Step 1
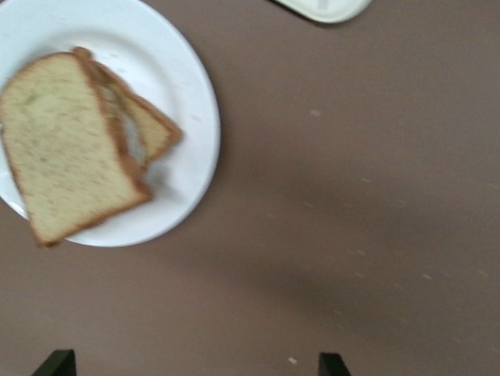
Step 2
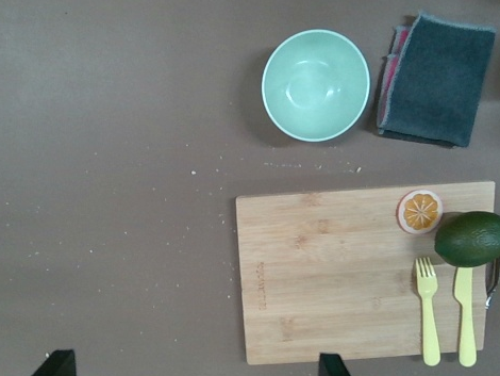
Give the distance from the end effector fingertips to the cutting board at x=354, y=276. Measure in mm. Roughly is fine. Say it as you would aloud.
Four hundred twenty millimetres
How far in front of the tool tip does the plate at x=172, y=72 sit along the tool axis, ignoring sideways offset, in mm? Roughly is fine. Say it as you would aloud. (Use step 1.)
One hundred ninety-four millimetres
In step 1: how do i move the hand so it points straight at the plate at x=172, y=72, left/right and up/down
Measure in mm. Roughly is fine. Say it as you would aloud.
Left by thirty-three millimetres, then up by one hundred fifty-three millimetres
